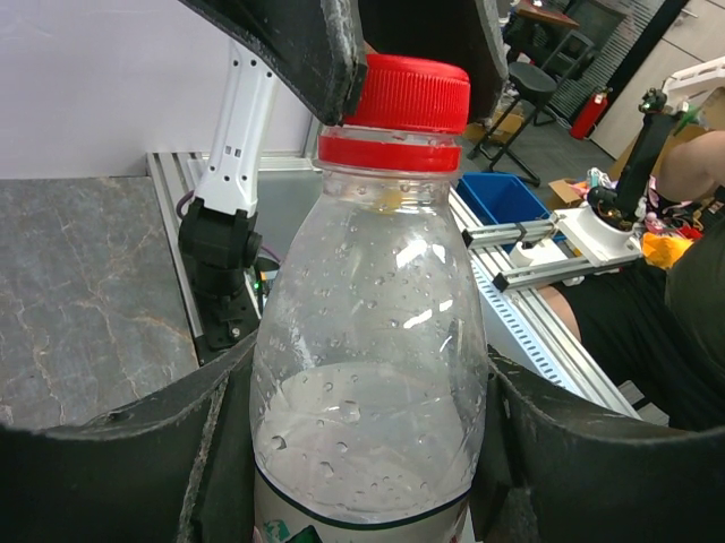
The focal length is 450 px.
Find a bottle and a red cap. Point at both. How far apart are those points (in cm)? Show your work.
Bottle: pixel (370, 370), depth ≈ 8.7 cm
Red cap: pixel (411, 95), depth ≈ 8.0 cm
Gap across the image ≈ 5.2 cm
Depth gap = 8.7 - 8.0 = 0.7 cm
Straight-line distance = √(gap across the image² + depth gap²) = √(5.2² + 0.7²) = 5.2 cm
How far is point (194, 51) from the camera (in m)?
0.66
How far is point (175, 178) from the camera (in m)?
0.72
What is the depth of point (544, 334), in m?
0.74
